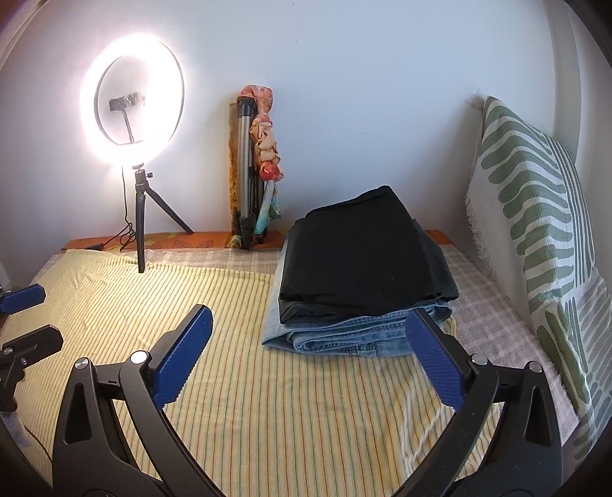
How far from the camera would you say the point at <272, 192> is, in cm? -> 45
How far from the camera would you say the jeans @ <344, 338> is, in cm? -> 27
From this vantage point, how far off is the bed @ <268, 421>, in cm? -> 20
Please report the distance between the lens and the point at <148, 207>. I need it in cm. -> 48
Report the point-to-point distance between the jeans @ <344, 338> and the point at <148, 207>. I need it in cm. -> 53
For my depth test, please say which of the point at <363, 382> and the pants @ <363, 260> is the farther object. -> pants @ <363, 260>
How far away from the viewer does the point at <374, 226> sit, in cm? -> 34
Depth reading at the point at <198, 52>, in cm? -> 31
